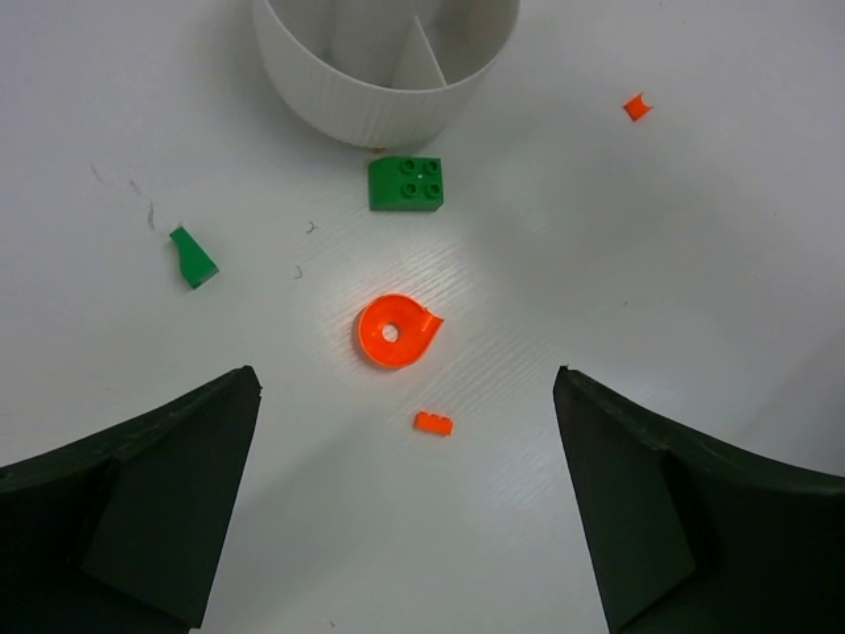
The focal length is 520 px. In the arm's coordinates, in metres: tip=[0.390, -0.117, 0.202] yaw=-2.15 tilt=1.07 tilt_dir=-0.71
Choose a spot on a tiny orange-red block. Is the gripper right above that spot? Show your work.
Tiny orange-red block: at (432, 423)
Where the gripper would land: (348, 399)
Gap right in the image ≈ 0.056 m
Gap up in the image ≈ -0.016 m
Image right, in the arm's axes = (cos(yaw), sin(yaw)) = (cos(-2.15), sin(-2.15)) = (-0.547, -0.837)
Image up, in the arm's axes = (-sin(yaw), cos(yaw)) = (0.837, -0.547)
Move = gap right · image right + gap up · image up = 0.056 · (-0.547, -0.837) + (-0.016) · (0.837, -0.547) = (-0.044, -0.038) m
New position = tip + move = (0.390, -0.117) + (-0.044, -0.038) = (0.346, -0.155) m
Distance to move = √((-0.044)² + (-0.038)²) = 0.058 m
Lined up (within 0.02 m)? 0.058 ≥ 0.02, so no
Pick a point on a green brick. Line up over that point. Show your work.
Green brick: at (405, 182)
Where the gripper would land: (348, 399)
Gap right in the image ≈ 0.033 m
Gap up in the image ≈ 0.139 m
Image right, in the arm's axes = (cos(yaw), sin(yaw)) = (cos(-2.15), sin(-2.15)) = (-0.547, -0.837)
Image up, in the arm's axes = (-sin(yaw), cos(yaw)) = (0.837, -0.547)
Move = gap right · image right + gap up · image up = 0.033 · (-0.547, -0.837) + 0.139 · (0.837, -0.547) = (0.098, -0.104) m
New position = tip + move = (0.390, -0.117) + (0.098, -0.104) = (0.488, -0.221) m
Distance to move = √(0.098² + (-0.104)²) = 0.143 m
Already lined up (within 0.02 m)? 0.143 ≥ 0.02, so no
